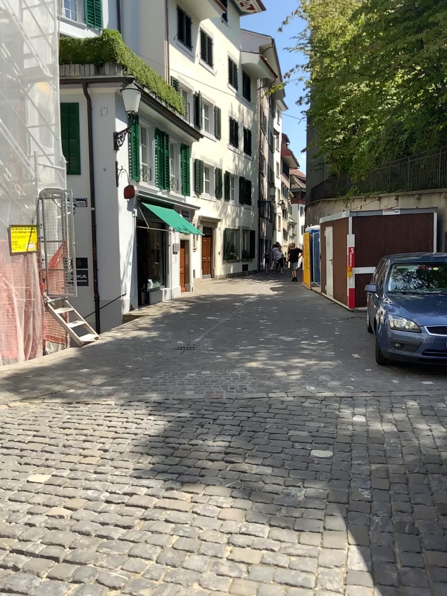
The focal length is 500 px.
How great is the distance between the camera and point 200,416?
4.72m

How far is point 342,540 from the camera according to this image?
265 centimetres

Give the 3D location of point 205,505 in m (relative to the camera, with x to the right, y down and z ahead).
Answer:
(-0.12, 1.28, 3.04)

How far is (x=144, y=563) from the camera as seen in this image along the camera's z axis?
2445 millimetres

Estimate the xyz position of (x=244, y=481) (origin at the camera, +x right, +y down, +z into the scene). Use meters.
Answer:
(0.14, 1.26, 3.35)

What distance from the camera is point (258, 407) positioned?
4.95 metres

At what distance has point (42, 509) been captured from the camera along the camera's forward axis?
3.04 meters

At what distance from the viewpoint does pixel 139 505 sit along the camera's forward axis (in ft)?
10.0

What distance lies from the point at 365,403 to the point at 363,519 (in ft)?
7.34

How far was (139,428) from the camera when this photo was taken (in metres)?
4.46

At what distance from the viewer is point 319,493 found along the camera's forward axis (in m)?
3.17

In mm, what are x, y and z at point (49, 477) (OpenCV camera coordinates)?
(-1240, 1279, 3498)

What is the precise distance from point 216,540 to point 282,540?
35 cm

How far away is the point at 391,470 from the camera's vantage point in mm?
3482
